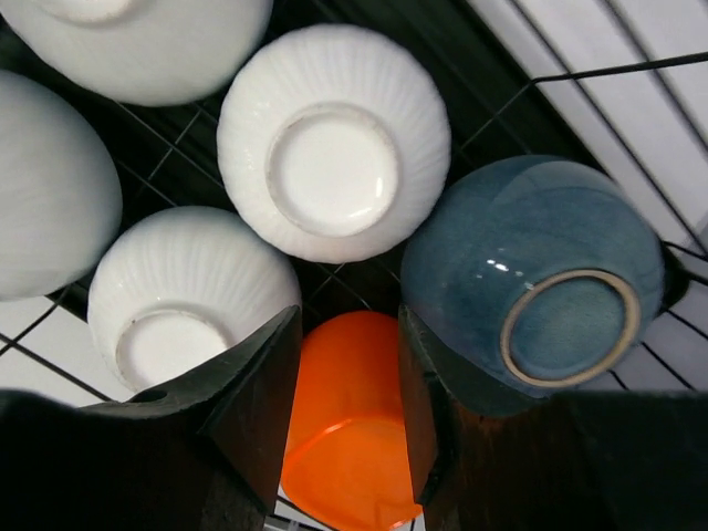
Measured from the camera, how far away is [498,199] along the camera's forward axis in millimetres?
204

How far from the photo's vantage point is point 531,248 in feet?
0.63

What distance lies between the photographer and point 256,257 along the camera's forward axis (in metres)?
0.22

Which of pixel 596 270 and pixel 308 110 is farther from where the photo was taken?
pixel 596 270

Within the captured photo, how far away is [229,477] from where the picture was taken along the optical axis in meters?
0.07

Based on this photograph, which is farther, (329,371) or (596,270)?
(329,371)

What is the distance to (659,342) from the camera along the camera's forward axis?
29.1 cm

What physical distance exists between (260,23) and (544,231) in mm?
154

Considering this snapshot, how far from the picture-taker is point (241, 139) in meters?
0.18

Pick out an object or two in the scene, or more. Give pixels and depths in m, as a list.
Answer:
- white bowl (333, 155): 0.170 m
- orange bowl (354, 444): 0.208 m
- blue bowl (542, 278): 0.192 m

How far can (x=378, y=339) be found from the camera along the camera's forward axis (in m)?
0.24

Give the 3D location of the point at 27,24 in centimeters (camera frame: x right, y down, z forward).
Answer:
(-12.9, -9.1, 16.5)

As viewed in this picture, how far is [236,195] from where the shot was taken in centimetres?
19.7

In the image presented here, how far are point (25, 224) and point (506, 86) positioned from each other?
0.25 meters

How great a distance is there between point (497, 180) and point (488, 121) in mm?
59

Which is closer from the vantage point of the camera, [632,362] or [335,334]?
[335,334]

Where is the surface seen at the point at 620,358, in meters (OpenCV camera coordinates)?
(0.127, 0.047, 0.213)

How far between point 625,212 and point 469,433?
0.617ft
